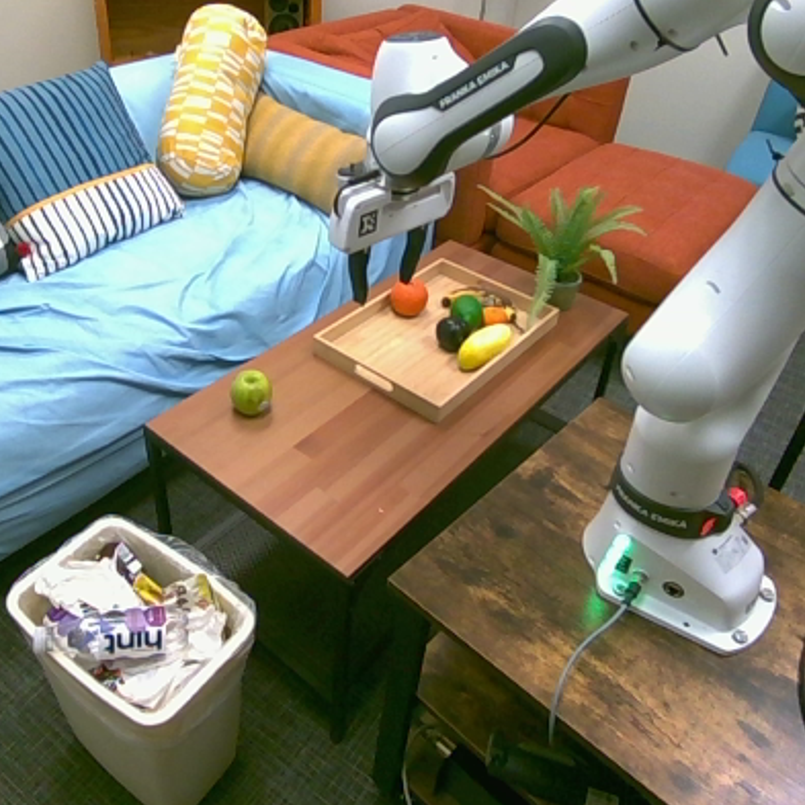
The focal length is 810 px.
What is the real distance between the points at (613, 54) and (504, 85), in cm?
9.7
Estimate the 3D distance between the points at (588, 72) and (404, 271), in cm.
45.8
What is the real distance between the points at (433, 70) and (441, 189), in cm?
20.3
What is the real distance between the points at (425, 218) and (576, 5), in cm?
40.2
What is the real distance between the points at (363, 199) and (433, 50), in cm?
19.0
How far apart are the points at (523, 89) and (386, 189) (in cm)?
28.5
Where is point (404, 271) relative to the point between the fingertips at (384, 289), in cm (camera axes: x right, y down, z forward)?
3.0, -2.7, 1.3
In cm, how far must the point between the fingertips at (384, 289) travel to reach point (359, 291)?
5.4
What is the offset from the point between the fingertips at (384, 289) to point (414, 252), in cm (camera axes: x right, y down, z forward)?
4.1, -5.0, -1.4
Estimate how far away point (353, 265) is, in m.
1.084
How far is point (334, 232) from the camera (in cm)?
102.1
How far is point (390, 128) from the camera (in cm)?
85.5
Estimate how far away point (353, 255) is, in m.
1.072
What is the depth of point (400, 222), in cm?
106.6
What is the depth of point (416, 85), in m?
0.934
